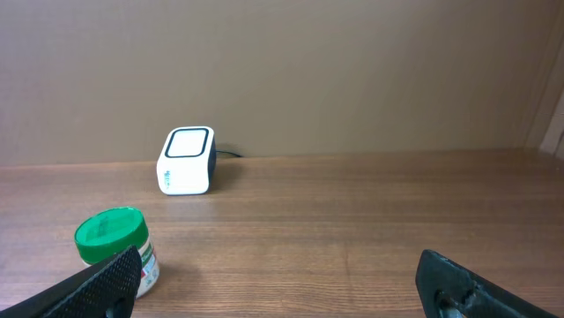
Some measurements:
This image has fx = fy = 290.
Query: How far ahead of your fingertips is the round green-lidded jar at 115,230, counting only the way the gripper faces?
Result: 0.159 m
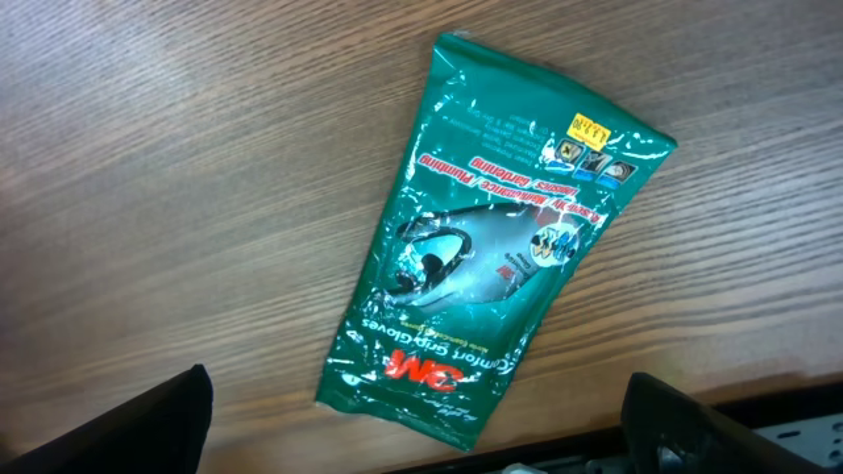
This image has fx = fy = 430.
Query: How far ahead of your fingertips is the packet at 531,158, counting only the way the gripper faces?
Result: 0.161 m
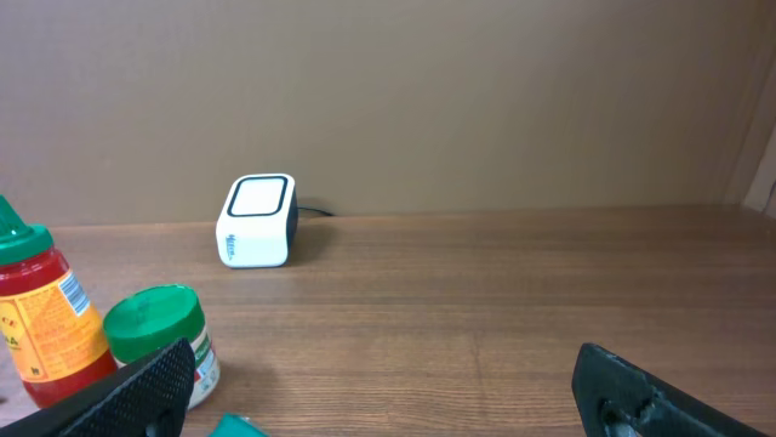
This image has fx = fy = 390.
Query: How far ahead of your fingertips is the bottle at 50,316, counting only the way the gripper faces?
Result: 0.144 m
